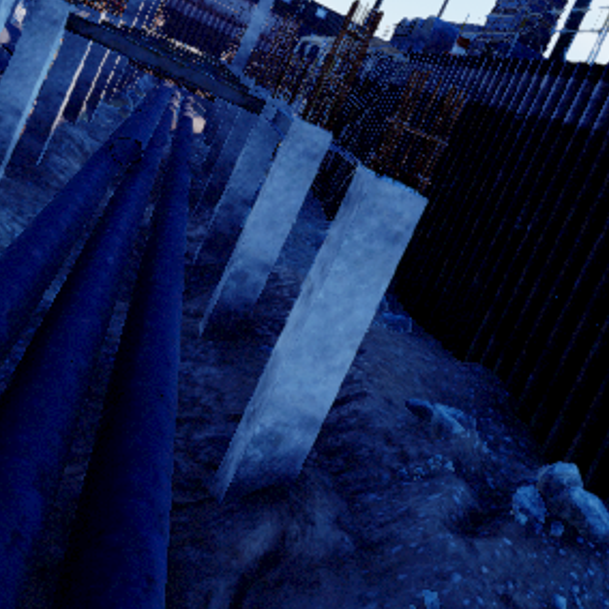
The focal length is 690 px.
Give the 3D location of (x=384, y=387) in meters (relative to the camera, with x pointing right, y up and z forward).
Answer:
(1.22, -1.11, 10.08)

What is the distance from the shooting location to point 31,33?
1452 centimetres

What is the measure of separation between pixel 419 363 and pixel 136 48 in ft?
30.6

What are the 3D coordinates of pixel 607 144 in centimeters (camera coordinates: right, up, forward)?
(492, 258, 1023)

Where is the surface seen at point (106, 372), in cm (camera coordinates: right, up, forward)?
(-263, -82, 1047)

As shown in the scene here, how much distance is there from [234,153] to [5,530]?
1698 centimetres

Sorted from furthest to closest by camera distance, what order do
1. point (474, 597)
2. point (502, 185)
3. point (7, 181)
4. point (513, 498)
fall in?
point (7, 181), point (502, 185), point (513, 498), point (474, 597)

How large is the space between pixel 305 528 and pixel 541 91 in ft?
32.2

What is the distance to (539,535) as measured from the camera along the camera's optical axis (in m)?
7.12

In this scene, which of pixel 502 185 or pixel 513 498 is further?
pixel 502 185

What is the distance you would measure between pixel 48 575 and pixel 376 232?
13.4 ft

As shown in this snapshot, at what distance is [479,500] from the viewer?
777 centimetres

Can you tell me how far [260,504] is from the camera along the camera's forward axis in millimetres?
7095

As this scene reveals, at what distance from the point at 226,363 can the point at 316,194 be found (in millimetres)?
16908

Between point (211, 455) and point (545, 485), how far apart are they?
384 centimetres

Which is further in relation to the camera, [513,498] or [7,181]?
[7,181]

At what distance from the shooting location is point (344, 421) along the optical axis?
914 centimetres

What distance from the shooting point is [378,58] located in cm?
2539

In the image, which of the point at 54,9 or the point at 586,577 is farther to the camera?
the point at 54,9

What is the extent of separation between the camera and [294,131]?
11.0m

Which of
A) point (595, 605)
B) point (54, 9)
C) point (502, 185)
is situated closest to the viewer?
point (595, 605)

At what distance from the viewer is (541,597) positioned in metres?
6.39

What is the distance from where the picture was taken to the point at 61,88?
19.6m
